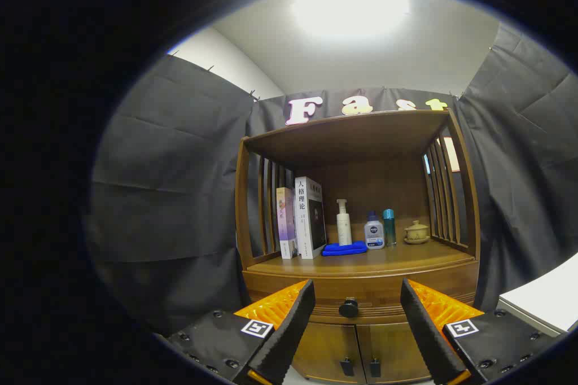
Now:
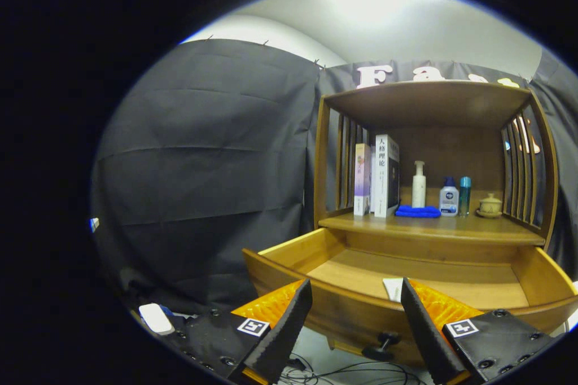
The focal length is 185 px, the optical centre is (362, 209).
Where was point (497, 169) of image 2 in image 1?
[420, 194]
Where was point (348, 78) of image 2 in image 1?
[279, 112]
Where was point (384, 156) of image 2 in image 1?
[303, 198]
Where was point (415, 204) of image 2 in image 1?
[341, 241]
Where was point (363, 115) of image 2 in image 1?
[286, 155]
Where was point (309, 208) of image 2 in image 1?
[238, 254]
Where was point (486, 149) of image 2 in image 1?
[408, 176]
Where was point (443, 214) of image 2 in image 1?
[371, 248]
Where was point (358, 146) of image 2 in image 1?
[279, 190]
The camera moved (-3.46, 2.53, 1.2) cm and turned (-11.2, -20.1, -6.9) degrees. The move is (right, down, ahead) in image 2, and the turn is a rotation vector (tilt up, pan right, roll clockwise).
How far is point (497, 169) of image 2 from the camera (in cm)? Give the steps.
Match in image 1: (420, 194)
Lens distortion: too large to triangulate
Depth by eye: about 53.1 cm
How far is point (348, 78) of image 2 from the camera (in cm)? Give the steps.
Match in image 1: (279, 112)
Lens distortion: too large to triangulate
Depth by eye: about 124.4 cm
